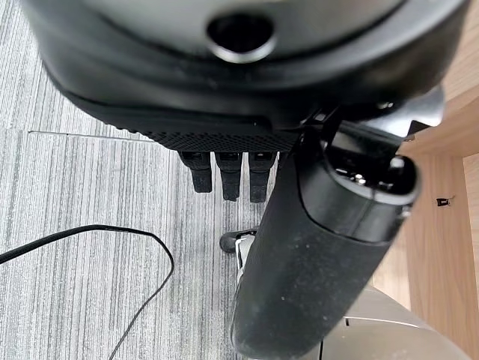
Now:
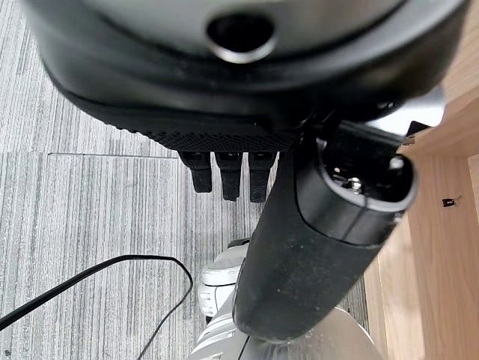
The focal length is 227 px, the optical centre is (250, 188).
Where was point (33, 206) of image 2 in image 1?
[10, 188]
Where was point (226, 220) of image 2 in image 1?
[219, 211]
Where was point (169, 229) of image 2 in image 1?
[158, 218]
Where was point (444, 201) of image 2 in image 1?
[439, 200]
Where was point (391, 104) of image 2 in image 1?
on the gripper
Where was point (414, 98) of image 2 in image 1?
on the gripper
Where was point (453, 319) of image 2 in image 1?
[441, 318]
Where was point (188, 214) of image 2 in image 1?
[179, 204]
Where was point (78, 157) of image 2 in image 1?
[62, 137]
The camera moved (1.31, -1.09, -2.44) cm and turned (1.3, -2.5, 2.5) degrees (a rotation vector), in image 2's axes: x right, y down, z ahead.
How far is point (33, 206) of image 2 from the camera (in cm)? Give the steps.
In image 1: (10, 188)
Lens distortion: small
Corrected for the turn = (10, 188) rotated by (-1.3, 2.5, -2.5) degrees = (30, 203)
Parallax in x = 30 - 33 = -3 px, too small to triangulate
Depth by eye ~ 55.3 cm
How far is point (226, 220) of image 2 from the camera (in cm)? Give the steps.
In image 1: (219, 211)
Lens distortion: small
Corrected for the turn = (219, 211) rotated by (-1.3, 2.5, -2.5) degrees = (230, 217)
Parallax in x = 230 - 226 = 4 px, too small to triangulate
Depth by eye ~ 61.7 cm
